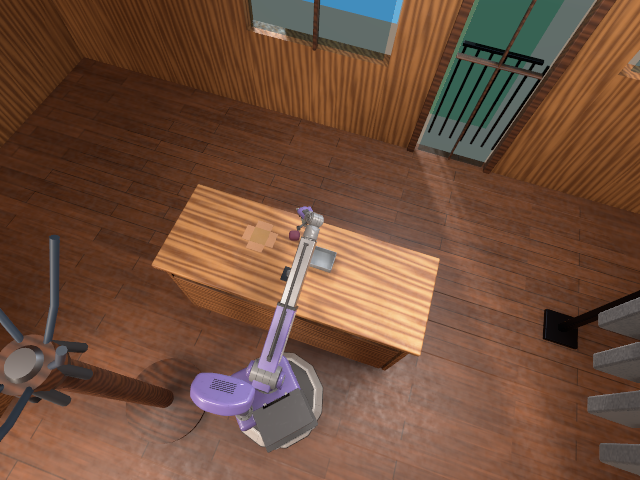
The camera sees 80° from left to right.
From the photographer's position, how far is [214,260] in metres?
2.25

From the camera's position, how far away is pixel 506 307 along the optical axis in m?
3.16

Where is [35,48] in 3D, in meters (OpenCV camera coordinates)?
(-2.731, -1.838, 3.673)

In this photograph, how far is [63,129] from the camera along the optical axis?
3.77 meters

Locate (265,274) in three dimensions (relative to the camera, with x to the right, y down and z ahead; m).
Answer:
(-0.318, 0.201, 2.231)

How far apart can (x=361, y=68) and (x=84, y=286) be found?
2894mm

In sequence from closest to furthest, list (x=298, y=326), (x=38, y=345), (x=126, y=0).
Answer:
(x=38, y=345), (x=298, y=326), (x=126, y=0)

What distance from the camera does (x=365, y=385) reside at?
2.83 metres

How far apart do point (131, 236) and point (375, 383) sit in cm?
235.1

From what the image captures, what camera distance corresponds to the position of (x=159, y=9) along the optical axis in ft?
11.07

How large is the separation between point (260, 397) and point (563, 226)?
3.15 m

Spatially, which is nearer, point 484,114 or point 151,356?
point 151,356

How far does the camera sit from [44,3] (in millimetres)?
3625

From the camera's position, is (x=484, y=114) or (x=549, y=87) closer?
(x=549, y=87)

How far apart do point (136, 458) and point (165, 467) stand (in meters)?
0.21

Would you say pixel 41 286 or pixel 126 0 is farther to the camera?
pixel 126 0

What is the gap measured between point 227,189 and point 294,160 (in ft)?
2.32

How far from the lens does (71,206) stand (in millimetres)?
3391

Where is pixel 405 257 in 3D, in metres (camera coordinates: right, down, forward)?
(0.519, 0.106, 2.322)

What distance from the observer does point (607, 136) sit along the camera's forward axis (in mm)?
3055

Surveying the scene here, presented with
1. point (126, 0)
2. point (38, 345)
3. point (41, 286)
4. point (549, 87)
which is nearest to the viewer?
point (38, 345)

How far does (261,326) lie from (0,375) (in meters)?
1.66

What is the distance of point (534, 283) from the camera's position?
128.57 inches
